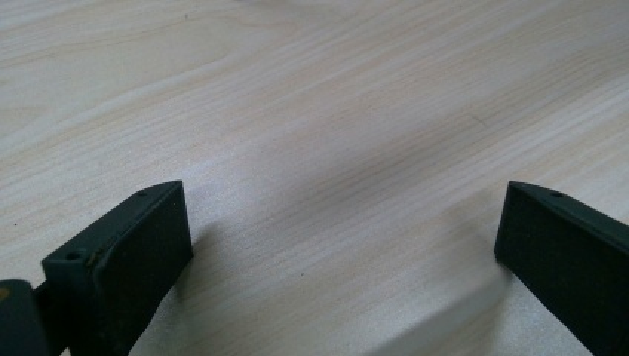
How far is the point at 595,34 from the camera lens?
5.51 inches

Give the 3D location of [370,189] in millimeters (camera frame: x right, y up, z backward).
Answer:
(19, -4, -108)

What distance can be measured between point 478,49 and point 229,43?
4.19 inches

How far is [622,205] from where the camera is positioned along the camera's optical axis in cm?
10.5

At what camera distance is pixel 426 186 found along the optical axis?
10.8 centimetres

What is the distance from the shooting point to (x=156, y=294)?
7.2 cm

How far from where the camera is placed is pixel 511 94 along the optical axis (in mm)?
126

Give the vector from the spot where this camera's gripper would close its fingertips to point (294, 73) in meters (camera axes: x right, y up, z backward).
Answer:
(-0.018, 0.050, -0.017)

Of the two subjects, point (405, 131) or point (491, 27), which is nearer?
point (405, 131)

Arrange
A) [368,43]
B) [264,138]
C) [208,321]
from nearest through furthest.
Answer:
[208,321]
[264,138]
[368,43]

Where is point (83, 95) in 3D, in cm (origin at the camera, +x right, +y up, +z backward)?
(-9.1, 3.2, -12.5)

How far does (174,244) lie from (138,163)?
48 mm

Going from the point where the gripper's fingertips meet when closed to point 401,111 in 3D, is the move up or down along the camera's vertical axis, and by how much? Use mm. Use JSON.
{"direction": "up", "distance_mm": 33}

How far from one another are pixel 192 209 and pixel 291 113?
0.05 m

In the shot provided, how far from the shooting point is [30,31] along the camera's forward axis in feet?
0.46

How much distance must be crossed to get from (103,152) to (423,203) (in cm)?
11.3

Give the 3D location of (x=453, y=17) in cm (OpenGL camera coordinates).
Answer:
(6.3, 7.3, -14.5)

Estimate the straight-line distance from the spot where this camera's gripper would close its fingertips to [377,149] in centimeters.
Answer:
2.2

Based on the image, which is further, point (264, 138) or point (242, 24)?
point (242, 24)

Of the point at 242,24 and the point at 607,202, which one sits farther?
the point at 242,24

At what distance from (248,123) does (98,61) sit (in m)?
0.07

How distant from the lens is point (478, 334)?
0.291ft

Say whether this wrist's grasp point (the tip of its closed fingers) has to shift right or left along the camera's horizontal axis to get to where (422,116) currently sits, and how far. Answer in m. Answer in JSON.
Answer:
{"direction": "right", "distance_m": 0.031}

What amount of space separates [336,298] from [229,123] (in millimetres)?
72

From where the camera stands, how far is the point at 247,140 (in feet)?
0.38

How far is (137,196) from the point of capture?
0.08m

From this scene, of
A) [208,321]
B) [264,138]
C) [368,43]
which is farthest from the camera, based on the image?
[368,43]
